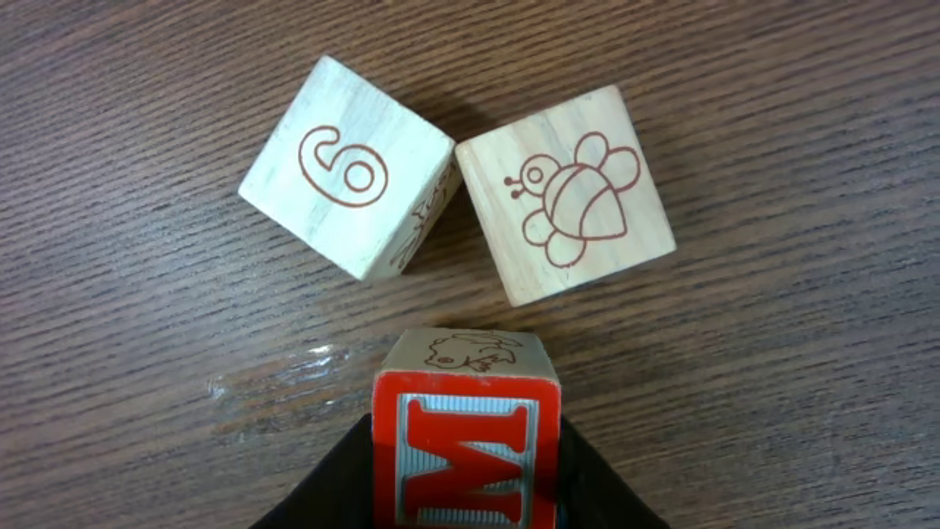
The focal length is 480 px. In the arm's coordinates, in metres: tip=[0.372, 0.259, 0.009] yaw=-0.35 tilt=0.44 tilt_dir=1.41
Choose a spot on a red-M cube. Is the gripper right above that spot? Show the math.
Red-M cube: pixel (469, 419)
Going straight down, the gripper lands at: (464, 438)
Gap right in the picture ~ 0.002 m
Gap up in the picture ~ 0.009 m
Picture right, in the arm's axes = (cos(yaw), sin(yaw)) = (cos(-0.35), sin(-0.35)) = (0.939, -0.343)
Picture up, in the arm's axes = (-sin(yaw), cos(yaw)) = (0.343, 0.939)
Move = gap right * picture right + gap up * picture up = 0.002 * (0.939, -0.343) + 0.009 * (0.343, 0.939) = (0.005, 0.008) m
Goal = tip + move = (0.372, 0.259) + (0.005, 0.008) = (0.377, 0.267) m
Length of the move = sqrt(0.005**2 + 0.008**2) = 0.009 m
Lined up (within 0.02 m)? 0.009 < 0.02, so yes
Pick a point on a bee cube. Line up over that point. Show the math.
Bee cube: pixel (566, 194)
Going straight down, the gripper lands at: (464, 438)
Gap right in the picture ~ 0.018 m
Gap up in the picture ~ 0.046 m
Picture right, in the arm's axes = (cos(yaw), sin(yaw)) = (cos(-0.35), sin(-0.35)) = (0.939, -0.343)
Picture up, in the arm's axes = (-sin(yaw), cos(yaw)) = (0.343, 0.939)
Move = gap right * picture right + gap up * picture up = 0.018 * (0.939, -0.343) + 0.046 * (0.343, 0.939) = (0.033, 0.037) m
Goal = tip + move = (0.372, 0.259) + (0.033, 0.037) = (0.405, 0.296) m
Length of the move = sqrt(0.033**2 + 0.037**2) = 0.050 m
Lined up already (within 0.02 m)? 0.050 >= 0.02, so no
